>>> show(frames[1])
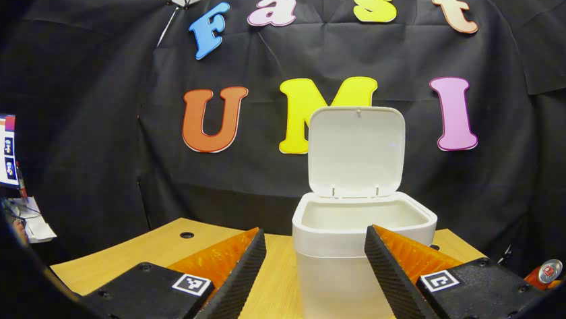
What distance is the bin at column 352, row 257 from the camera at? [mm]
about 217 mm

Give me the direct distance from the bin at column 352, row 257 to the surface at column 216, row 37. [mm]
about 991 mm

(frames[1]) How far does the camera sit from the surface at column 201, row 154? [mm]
about 777 mm

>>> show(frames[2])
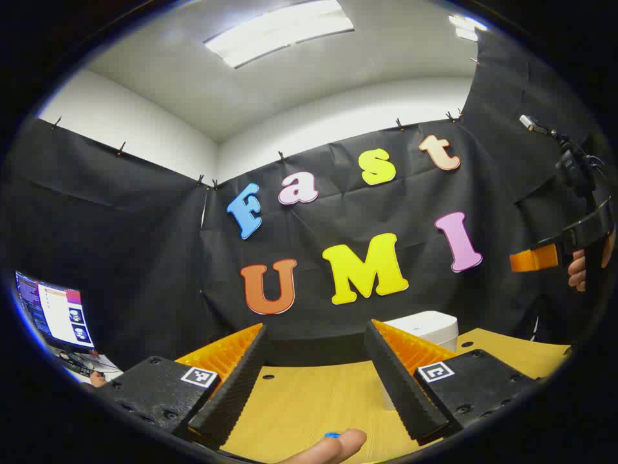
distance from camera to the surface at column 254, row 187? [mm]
about 1144 mm

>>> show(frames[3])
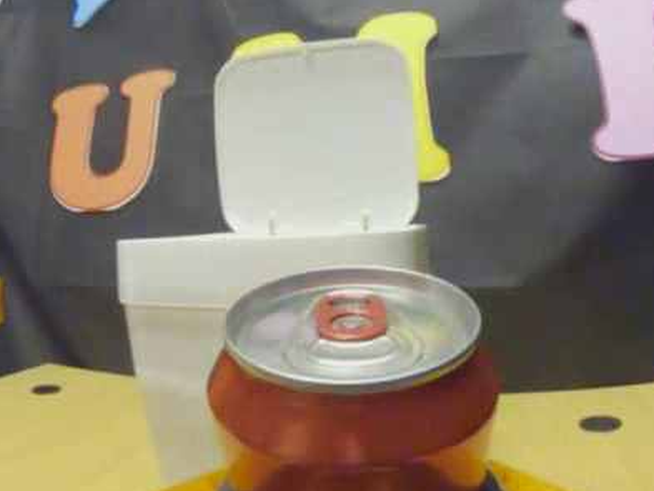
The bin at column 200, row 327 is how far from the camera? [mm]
about 317 mm

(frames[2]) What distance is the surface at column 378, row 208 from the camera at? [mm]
about 888 mm

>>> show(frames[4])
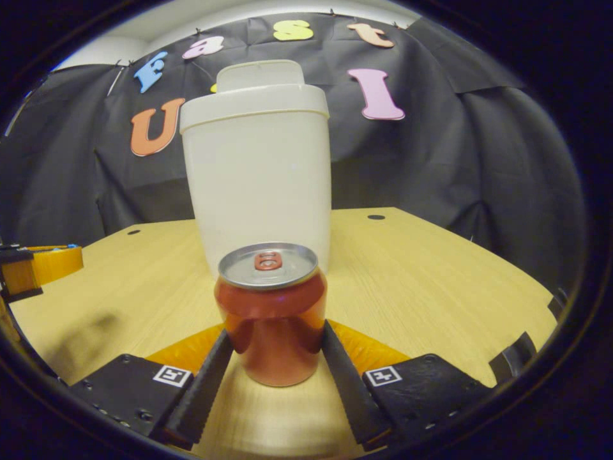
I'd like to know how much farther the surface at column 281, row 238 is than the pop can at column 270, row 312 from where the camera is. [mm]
about 182 mm

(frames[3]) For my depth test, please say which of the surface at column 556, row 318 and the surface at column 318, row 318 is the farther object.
the surface at column 556, row 318

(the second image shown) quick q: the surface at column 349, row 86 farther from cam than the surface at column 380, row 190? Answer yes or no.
yes

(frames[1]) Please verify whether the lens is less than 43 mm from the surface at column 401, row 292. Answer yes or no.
no

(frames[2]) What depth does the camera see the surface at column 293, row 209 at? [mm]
about 1021 mm

